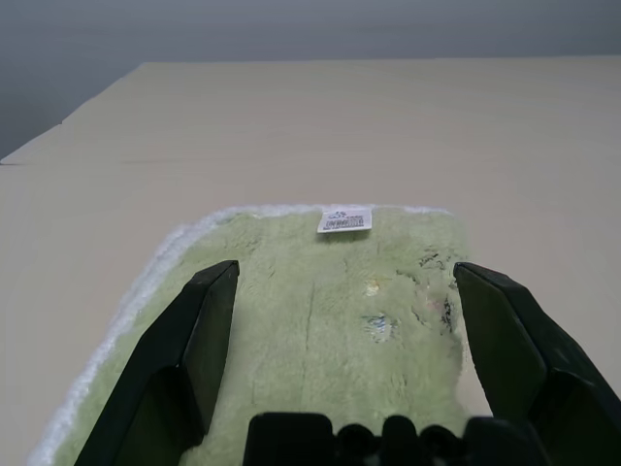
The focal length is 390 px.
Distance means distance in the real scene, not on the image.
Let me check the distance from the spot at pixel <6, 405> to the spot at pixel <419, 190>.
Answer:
322 millimeters
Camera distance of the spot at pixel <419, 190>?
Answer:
354 millimeters
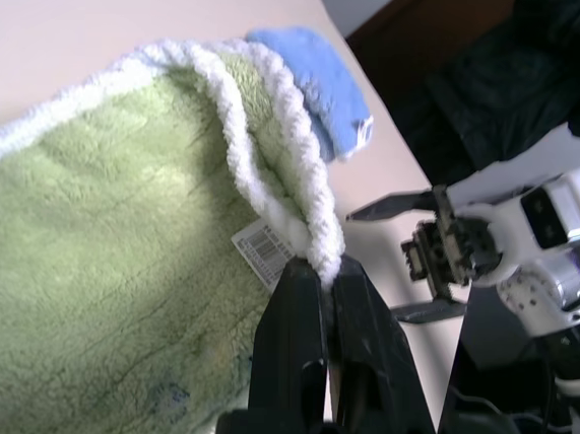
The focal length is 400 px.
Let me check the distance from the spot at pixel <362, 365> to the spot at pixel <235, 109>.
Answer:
79 millimeters
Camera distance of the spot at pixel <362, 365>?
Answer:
73 millimeters
